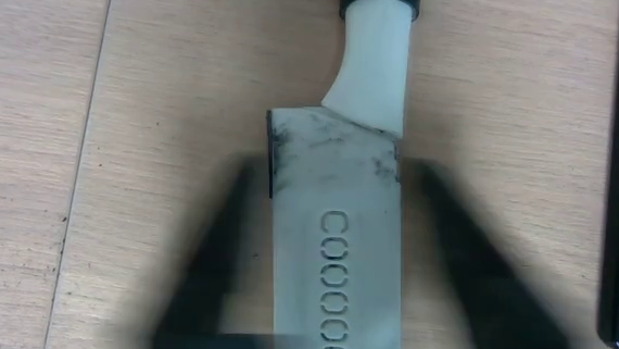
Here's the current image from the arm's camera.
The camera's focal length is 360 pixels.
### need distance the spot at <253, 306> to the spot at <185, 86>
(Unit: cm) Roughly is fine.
9 centimeters

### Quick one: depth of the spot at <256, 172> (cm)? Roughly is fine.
14 centimeters

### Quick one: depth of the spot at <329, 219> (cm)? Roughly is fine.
11 centimeters

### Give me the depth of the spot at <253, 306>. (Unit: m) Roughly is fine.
0.13 meters

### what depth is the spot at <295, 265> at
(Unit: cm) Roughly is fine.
11 centimeters

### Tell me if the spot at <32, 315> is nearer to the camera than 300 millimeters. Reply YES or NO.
YES

